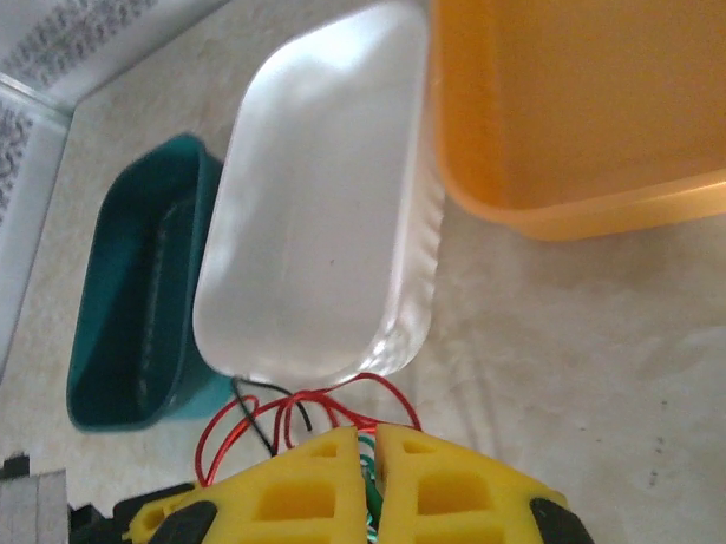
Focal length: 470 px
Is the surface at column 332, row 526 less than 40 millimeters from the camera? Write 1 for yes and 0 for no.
0
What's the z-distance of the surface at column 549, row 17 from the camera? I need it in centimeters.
29.2 centimeters.
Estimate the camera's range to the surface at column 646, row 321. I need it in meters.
0.221 meters.
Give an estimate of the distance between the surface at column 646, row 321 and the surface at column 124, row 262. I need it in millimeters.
446 millimeters.
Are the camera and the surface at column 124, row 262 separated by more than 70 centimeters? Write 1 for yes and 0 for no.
0
